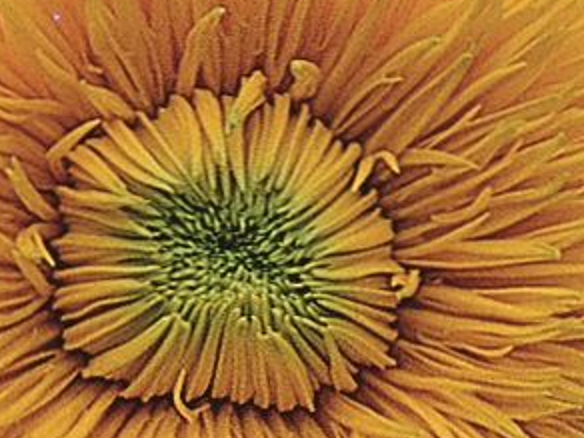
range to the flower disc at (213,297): 0.548 m
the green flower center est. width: 0.044 m
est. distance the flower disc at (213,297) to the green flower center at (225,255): 0.008 m
